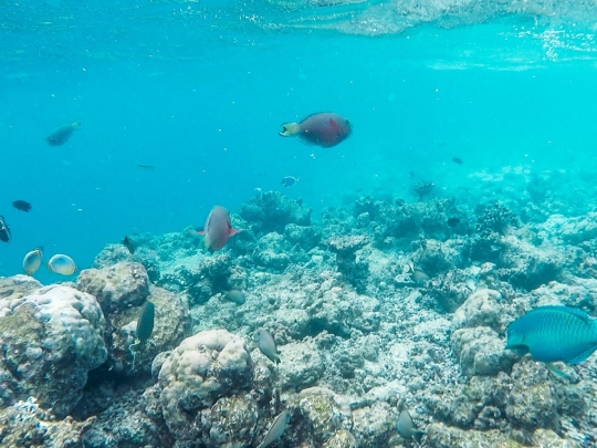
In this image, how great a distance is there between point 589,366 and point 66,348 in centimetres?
625

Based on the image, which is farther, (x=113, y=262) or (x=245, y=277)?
(x=113, y=262)

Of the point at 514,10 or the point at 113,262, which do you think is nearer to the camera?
the point at 113,262

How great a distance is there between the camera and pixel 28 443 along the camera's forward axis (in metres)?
3.70

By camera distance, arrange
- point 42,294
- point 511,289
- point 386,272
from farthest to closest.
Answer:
1. point 386,272
2. point 511,289
3. point 42,294

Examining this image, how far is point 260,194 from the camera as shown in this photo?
61.7ft

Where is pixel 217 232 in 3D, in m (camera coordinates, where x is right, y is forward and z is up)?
(-0.81, 3.99, -0.09)

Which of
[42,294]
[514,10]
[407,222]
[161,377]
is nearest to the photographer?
[161,377]

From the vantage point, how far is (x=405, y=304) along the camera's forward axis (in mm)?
8721

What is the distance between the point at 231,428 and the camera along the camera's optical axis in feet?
10.8

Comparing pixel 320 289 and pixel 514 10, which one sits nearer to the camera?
pixel 320 289

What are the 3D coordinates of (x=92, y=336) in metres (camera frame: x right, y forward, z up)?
(-2.27, 4.44, -1.24)

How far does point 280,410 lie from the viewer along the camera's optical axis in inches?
152

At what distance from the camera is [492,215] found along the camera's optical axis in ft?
37.4

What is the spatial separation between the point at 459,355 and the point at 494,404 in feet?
4.81

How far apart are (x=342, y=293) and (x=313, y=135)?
4.48 metres

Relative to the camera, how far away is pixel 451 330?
6903 millimetres

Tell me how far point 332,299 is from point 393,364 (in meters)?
1.58

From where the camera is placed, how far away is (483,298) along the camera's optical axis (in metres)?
6.41

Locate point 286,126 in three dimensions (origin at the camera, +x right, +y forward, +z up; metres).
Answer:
(-0.12, 4.11, 0.99)

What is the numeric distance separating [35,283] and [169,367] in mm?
5276

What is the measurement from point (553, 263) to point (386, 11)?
19.5 m

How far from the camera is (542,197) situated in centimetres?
2208
